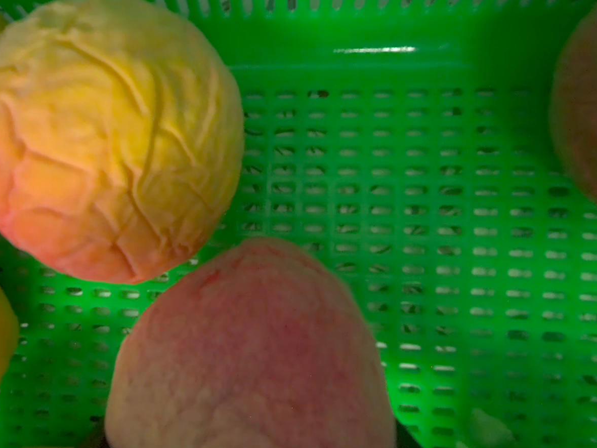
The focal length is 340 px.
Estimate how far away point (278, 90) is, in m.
0.122
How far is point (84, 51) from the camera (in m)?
0.066
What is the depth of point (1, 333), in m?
0.113
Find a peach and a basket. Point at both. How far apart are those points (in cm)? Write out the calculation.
Peach: pixel (252, 422), depth ≈ 6.2 cm
Basket: pixel (390, 43), depth ≈ 11.8 cm
Difference in the image plane ≈ 10.5 cm
Depth difference = 11.8 - 6.2 = 5.6 cm
Straight-line distance = sqrt(difference in the image plane^2 + depth difference^2) = sqrt(10.5^2 + 5.6^2) = 11.9 cm
